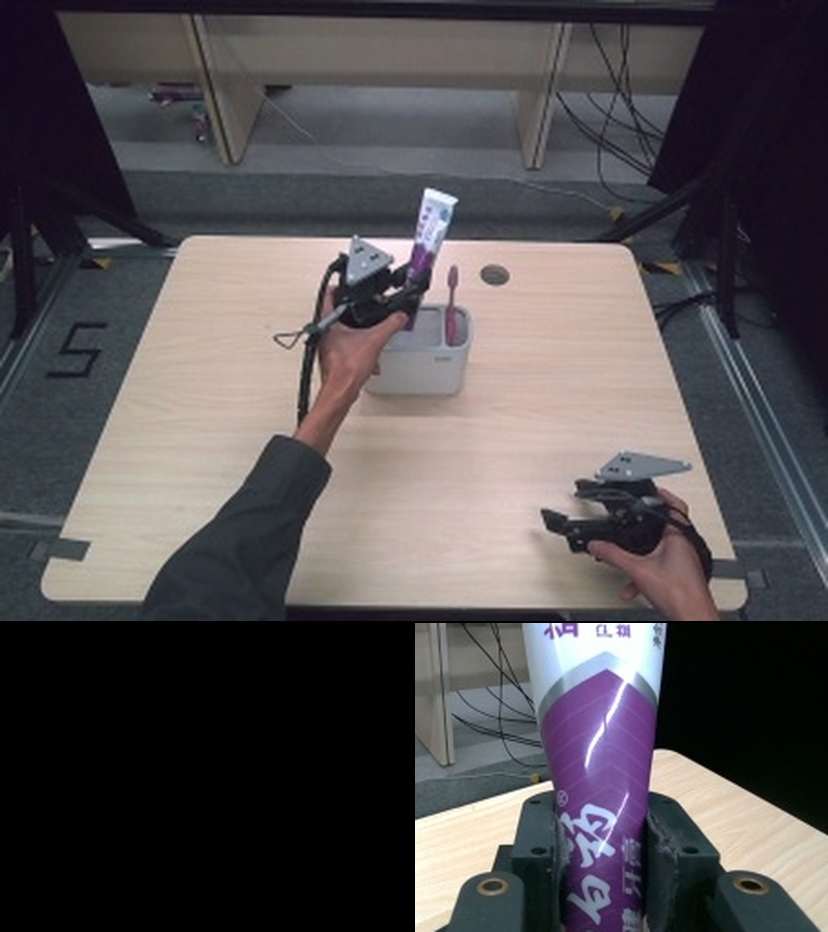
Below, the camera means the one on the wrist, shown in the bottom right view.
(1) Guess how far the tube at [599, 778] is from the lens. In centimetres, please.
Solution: It's about 9.0 cm away.
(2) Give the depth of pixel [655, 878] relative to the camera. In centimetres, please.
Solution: 8.6 cm from the camera.
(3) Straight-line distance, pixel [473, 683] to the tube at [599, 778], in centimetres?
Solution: About 163.5 cm apart.
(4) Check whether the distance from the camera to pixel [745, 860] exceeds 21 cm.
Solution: Yes
